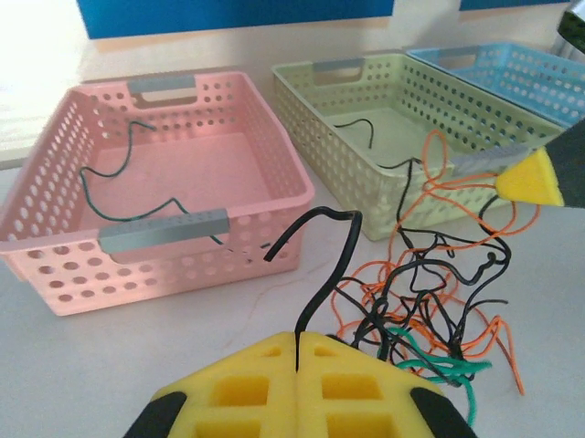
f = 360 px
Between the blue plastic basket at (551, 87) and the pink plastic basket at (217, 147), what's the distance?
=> Approximately 50.1 centimeters
